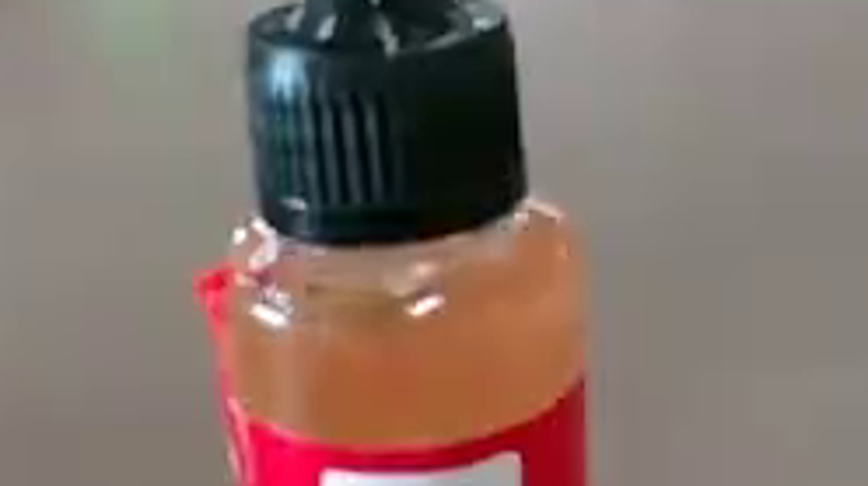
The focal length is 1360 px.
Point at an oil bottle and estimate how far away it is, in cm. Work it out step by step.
Pixel: (393, 295)
Endpoints: (221, 367), (581, 316)
Size in the image = √((581 - 221)² + (367 - 316)²) = 364 px
Physical size ≈ 3.0 cm
Distance from the camera = focal length × physical size / size in the image = 1360 × 3.0 / 364 = 11.2 cm
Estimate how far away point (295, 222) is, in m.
0.11
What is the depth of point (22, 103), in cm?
44.7
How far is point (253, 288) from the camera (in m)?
0.11
